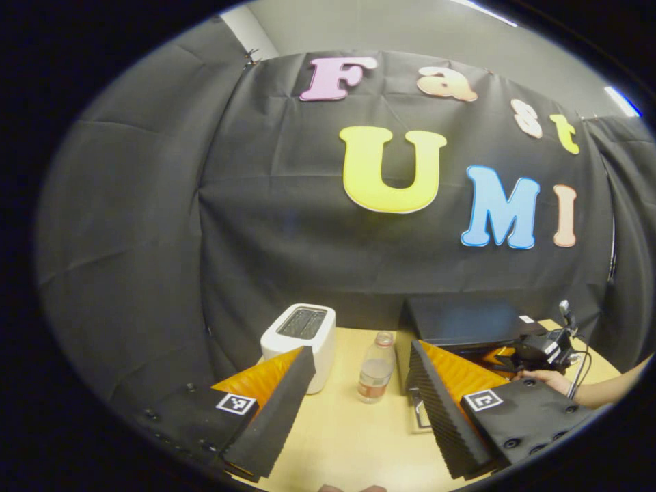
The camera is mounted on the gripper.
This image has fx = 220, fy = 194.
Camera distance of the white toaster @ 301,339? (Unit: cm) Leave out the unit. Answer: 41.3
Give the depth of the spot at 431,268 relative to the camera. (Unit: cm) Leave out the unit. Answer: 66.3
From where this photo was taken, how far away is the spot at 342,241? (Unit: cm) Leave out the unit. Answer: 68.9
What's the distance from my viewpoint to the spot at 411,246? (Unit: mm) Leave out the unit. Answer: 657
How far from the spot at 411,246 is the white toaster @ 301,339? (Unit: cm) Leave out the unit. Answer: 45.9
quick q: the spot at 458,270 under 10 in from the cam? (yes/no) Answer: No.
